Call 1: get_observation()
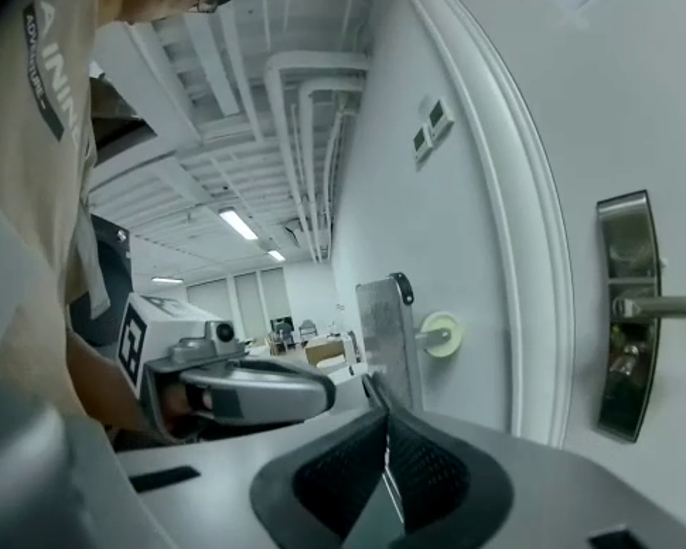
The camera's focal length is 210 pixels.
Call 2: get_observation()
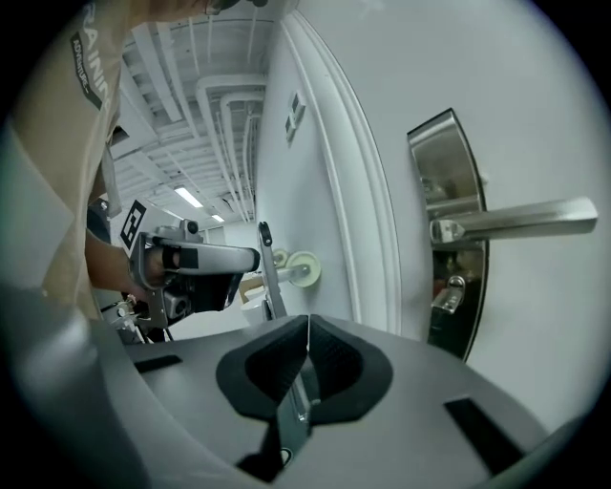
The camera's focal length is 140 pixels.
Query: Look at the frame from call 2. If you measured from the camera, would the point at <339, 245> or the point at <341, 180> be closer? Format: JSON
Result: {"result": "point at <341, 180>"}
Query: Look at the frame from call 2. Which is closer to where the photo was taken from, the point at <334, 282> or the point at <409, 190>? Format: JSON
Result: {"result": "point at <409, 190>"}
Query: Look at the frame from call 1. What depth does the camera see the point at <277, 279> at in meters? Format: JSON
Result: {"result_m": 4.07}
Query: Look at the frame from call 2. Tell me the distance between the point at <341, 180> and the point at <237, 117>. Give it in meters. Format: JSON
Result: {"result_m": 1.82}
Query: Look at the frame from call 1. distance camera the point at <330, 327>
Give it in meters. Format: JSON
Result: {"result_m": 3.98}
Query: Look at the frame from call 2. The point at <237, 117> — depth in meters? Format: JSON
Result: {"result_m": 1.21}
